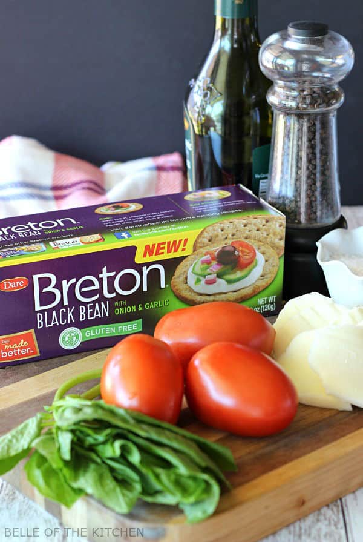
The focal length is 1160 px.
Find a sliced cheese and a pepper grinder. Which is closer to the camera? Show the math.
Sliced cheese: at (307, 374), depth ≈ 66.8 cm
Pepper grinder: at (305, 142), depth ≈ 80.2 cm
Comparison: 66.8 < 80.2
Closer: sliced cheese
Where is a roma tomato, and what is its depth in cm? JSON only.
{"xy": [213, 329], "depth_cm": 67.1}
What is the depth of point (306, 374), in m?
0.668
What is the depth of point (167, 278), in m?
0.763
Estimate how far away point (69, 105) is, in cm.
105.5
